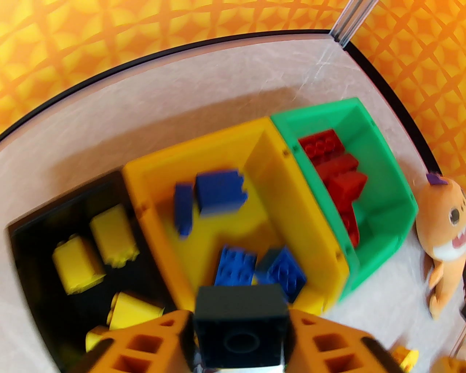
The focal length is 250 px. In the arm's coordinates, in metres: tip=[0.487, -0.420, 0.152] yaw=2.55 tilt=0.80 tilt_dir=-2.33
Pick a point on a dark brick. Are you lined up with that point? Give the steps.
Dark brick: at (240, 309)
Spot straight below the gripper: (219, 308)
Offset right in the image ≈ 0.004 m
Offset up in the image ≈ 0.001 m
Image right, in the arm's axes = (cos(yaw), sin(yaw)) = (cos(2.55), sin(2.55)) = (-0.830, 0.558)
Image up, in the arm's axes = (-sin(yaw), cos(yaw)) = (-0.558, -0.830)
Move = offset right × image right + offset up × image up = 0.004 × (-0.830, 0.558) + 0.001 × (-0.558, -0.830) = (-0.004, 0.001) m
Target = tip + move = (0.487, -0.420) + (-0.004, 0.001) = (0.483, -0.419) m
Length of the move = √((-0.004)² + 0.001²) = 0.004 m
Lined up (within 0.02 m)? 0.004 < 0.02, so yes
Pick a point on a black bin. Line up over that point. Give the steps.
Black bin: at (36, 233)
Spot straight below the gripper: (219, 308)
Offset right in the image ≈ -0.140 m
Offset up in the image ≈ 0.034 m
Image right, in the arm's axes = (cos(yaw), sin(yaw)) = (cos(2.55), sin(2.55)) = (-0.830, 0.558)
Image up, in the arm's axes = (-sin(yaw), cos(yaw)) = (-0.558, -0.830)
Move = offset right × image right + offset up × image up = -0.140 × (-0.830, 0.558) + 0.034 × (-0.558, -0.830) = (0.097, -0.106) m
Target = tip + move = (0.487, -0.420) + (0.097, -0.106) = (0.584, -0.526) m
Length of the move = √(0.097² + (-0.106)²) = 0.144 m
Already lined up (within 0.02 m)? 0.144 ≥ 0.02, so no
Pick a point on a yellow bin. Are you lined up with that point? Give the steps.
Yellow bin: at (291, 204)
Spot straight below the gripper: (219, 308)
Offset right in the image ≈ 0.070 m
Offset up in the image ≈ 0.068 m
Image right, in the arm's axes = (cos(yaw), sin(yaw)) = (cos(2.55), sin(2.55)) = (-0.830, 0.558)
Image up, in the arm's axes = (-sin(yaw), cos(yaw)) = (-0.558, -0.830)
Move = offset right × image right + offset up × image up = 0.070 × (-0.830, 0.558) + 0.068 × (-0.558, -0.830) = (-0.096, -0.017) m
Target = tip + move = (0.487, -0.420) + (-0.096, -0.017) = (0.391, -0.437) m
Length of the move = √((-0.096)² + (-0.017)²) = 0.097 m
Lined up (within 0.02 m)? 0.097 ≥ 0.02, so no
